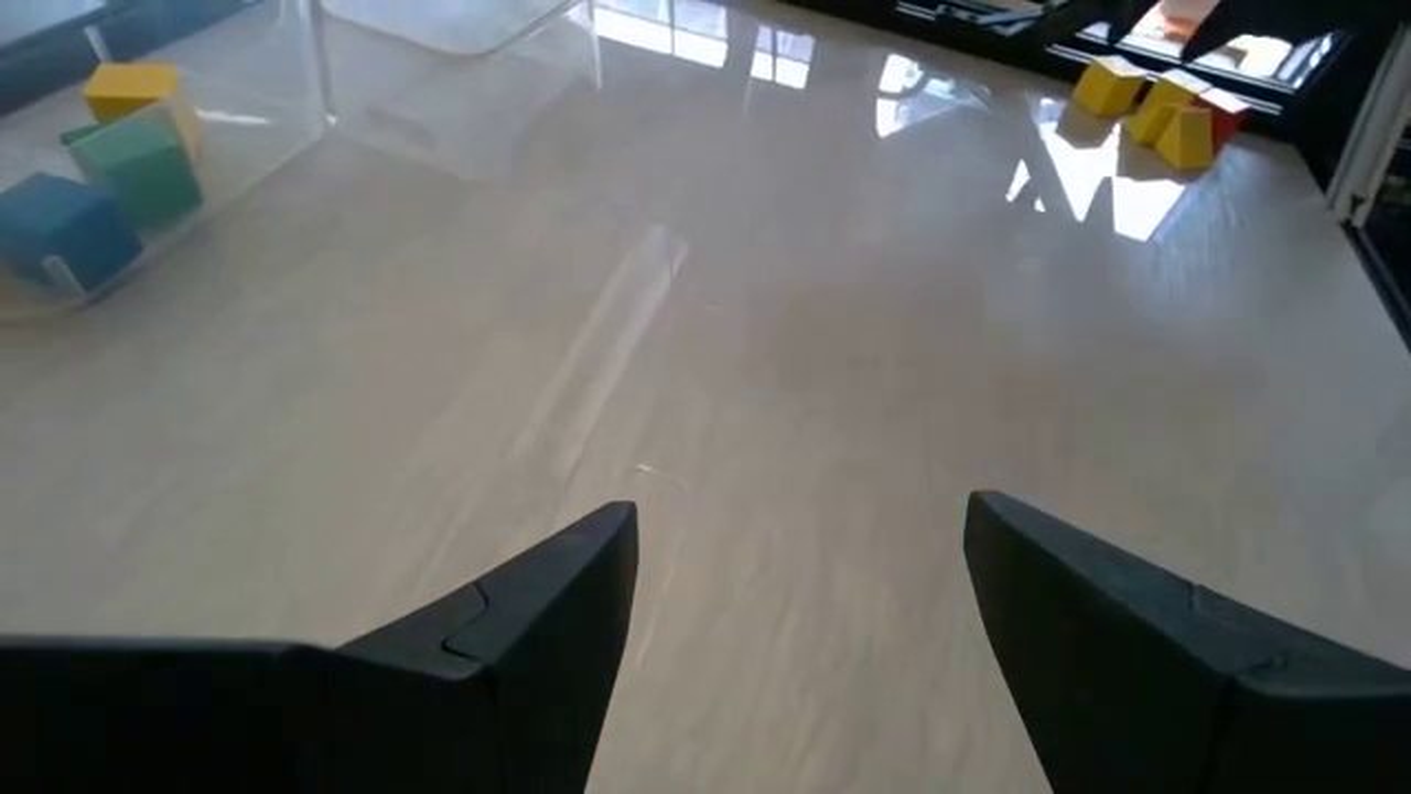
Query: Of the yellow block near column 1105, row 95 and the green cube near column 128, row 155, which sits deeper in the scene?
Result: the yellow block
Query: Give me the range from the camera to the yellow cube near column 124, row 87.
Result: 0.305 m
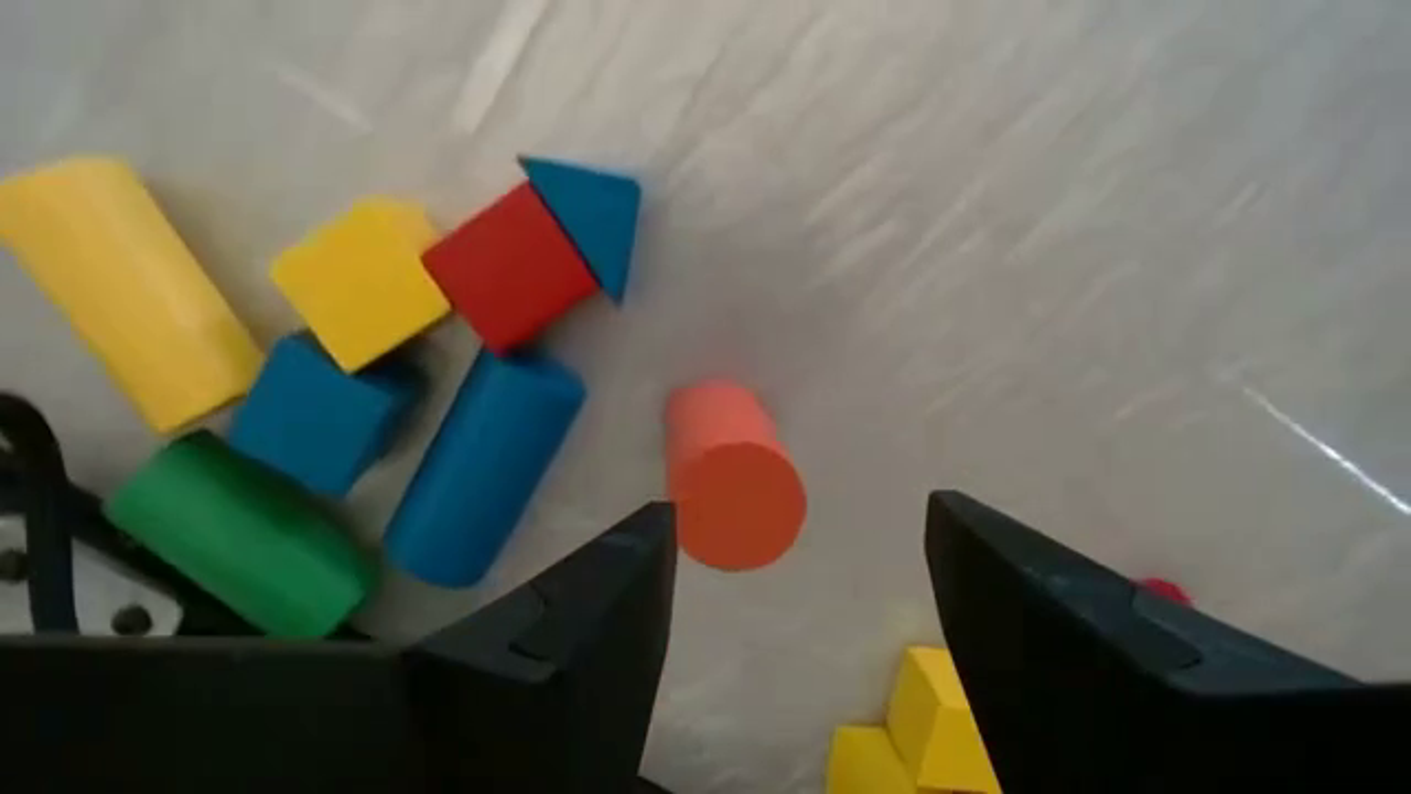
Query: Give me the range from the camera to the seemingly blue block near column 320, row 415.
Result: 0.165 m
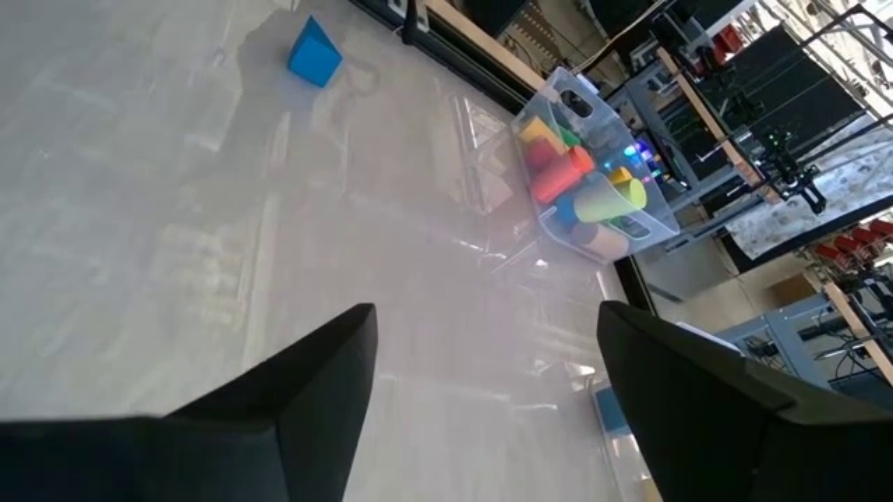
Query: Give me the range from the camera to the blue block near column 314, row 57.
Result: 0.315 m
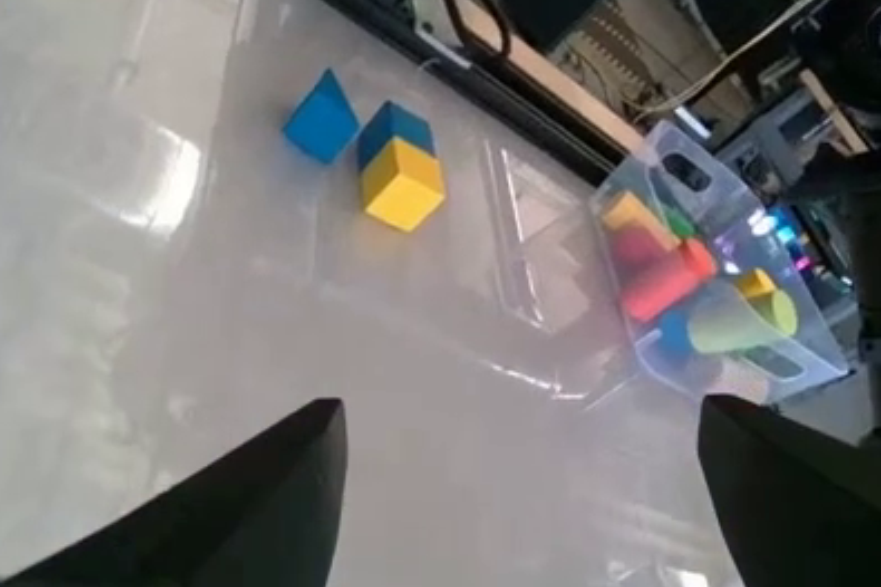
Query: Give me the range from the camera to the blue block near column 320, row 128.
Result: 0.357 m
